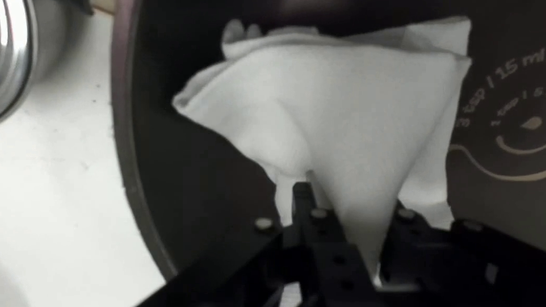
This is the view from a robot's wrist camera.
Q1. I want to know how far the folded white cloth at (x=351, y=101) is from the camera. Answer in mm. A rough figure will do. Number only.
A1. 146

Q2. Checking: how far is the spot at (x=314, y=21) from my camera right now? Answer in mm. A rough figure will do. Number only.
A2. 166

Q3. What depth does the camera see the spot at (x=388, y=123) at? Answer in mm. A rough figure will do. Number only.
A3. 143

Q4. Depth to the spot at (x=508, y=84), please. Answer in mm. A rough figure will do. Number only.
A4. 168

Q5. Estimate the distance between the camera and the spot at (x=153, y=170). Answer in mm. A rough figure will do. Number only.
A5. 152

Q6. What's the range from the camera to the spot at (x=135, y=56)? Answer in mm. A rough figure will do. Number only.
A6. 130

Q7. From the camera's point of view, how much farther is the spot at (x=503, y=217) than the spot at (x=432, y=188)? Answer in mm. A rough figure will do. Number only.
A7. 27

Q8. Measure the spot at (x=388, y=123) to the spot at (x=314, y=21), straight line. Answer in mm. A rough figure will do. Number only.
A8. 57

